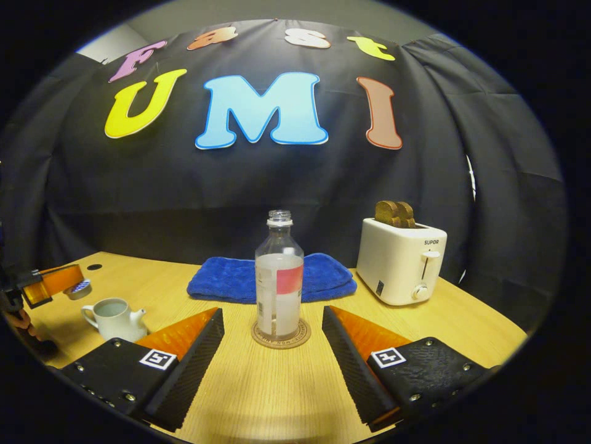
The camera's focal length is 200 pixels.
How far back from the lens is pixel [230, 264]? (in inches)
Around 17.4 in.
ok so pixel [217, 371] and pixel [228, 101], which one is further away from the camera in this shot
Pixel [228, 101], I'd say.
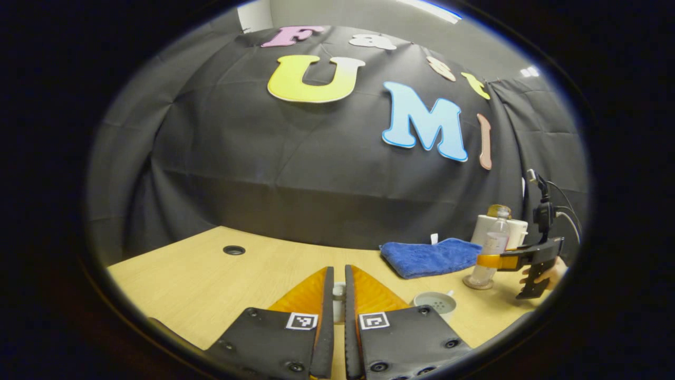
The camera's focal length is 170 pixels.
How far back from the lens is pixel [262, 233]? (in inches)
Around 19.1 in.
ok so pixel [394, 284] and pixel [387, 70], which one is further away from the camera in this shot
Pixel [387, 70], I'd say.
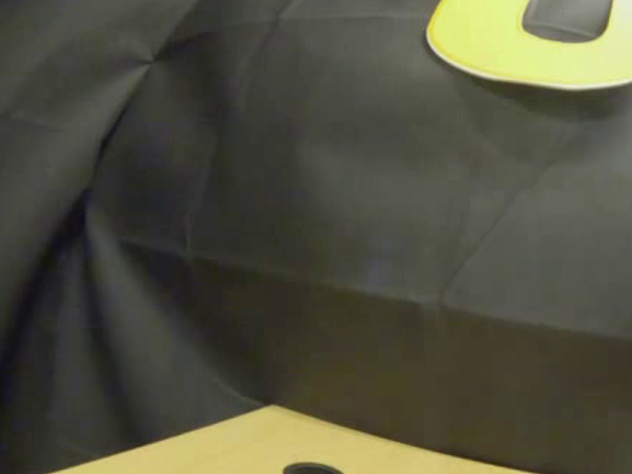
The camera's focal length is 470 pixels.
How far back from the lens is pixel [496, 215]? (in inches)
Around 18.3 in.
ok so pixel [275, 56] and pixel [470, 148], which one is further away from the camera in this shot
Pixel [275, 56], I'd say.
